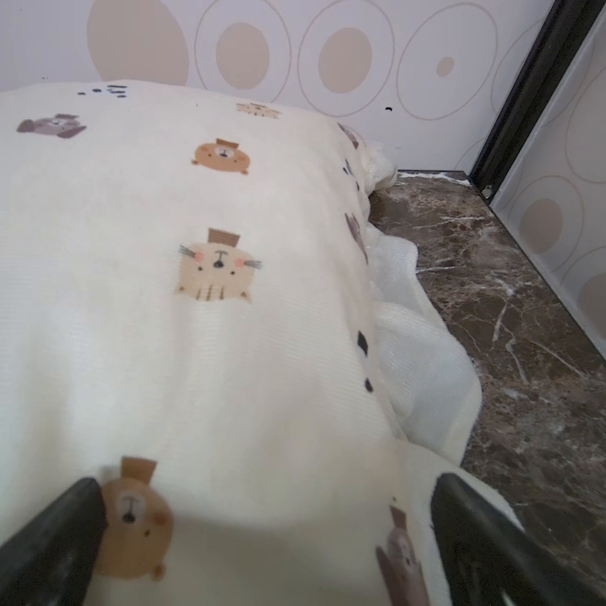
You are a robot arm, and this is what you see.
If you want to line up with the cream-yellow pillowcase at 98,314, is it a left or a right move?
The answer is left.
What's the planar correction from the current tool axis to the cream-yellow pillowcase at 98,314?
Move 53 millimeters to the left and 37 millimeters up.
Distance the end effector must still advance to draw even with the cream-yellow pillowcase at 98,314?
30 millimeters in the pointing direction.
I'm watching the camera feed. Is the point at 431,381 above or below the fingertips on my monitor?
The point at 431,381 appears above the fingertips in the photo.
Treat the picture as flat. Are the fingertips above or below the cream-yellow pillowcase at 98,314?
In the picture, the fingertips are below the cream-yellow pillowcase at 98,314.
